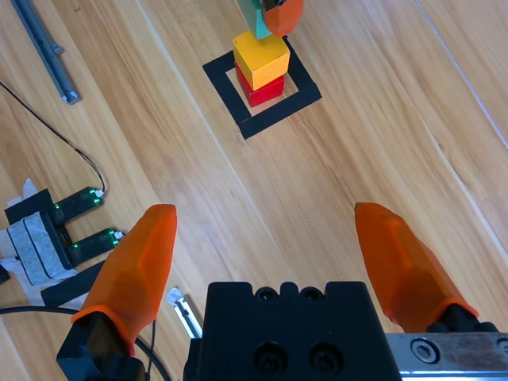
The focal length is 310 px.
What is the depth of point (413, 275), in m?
0.10
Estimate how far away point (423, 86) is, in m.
0.36
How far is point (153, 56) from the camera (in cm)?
36.5
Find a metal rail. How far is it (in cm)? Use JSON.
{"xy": [44, 49], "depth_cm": 35.2}
